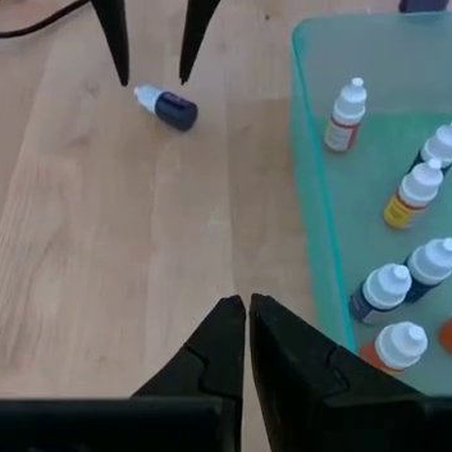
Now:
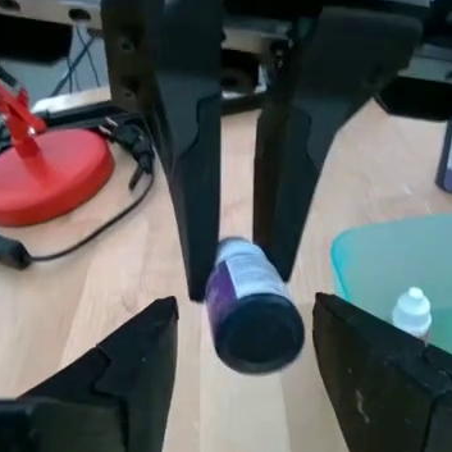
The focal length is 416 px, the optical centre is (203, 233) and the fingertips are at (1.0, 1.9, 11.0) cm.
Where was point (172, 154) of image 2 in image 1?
out of view
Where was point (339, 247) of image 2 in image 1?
[301, 33]
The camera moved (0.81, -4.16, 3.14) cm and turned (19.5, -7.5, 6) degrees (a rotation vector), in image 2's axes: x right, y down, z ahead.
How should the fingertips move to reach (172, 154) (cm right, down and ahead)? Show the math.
In image 1: out of view, so can't triangulate
Depth ~ 11.3 cm
Right of the camera = (x - centre x) * depth / focal length = (172 - 203) * 11.3 / 416 = -0.8 cm
Down from the camera = (y - centre y) * depth / focal length = (154 - 233) * 11.3 / 416 = -2.1 cm
Offset = (right, down, depth) - fingertips = (-0.8, -2.1, 11.3) - (1.0, 1.9, 11.0) = (-1.8, -4.0, 0.3) cm
Between the fingers? no
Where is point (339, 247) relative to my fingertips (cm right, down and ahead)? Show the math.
In image 1: (301, 33)
Lens distortion: small
With the camera's turn undone = (301, 33) rotated by (-19.5, 7.5, -6) degrees = (335, 173)
Parallax in y = 173 - 247 = -74 px
Pixels from centre = 173 - 233 = -60 px
Depth = (focal length * move down - pixels from centre * move ahead) / parallax = (416 * (-4.16) - (-60) * 3.14) / (-74) = (-1730.56 - (-188.4)) / (-74) = -1542.16 / (-74) = 20.8 cm
Right of the camera = (x - centre x) * depth / focal length = (339 - 203) * 20.8 / 416 = 6.8 cm
Down from the camera = (y - centre y) * depth / focal length = (247 - 233) * 20.8 / 416 = 0.7 cm
Offset = (right, down, depth) - fingertips = (6.8, 0.7, 20.8) - (1.0, 1.9, 11.0) = (5.8, -1.2, 9.8) cm
Between the fingers? no
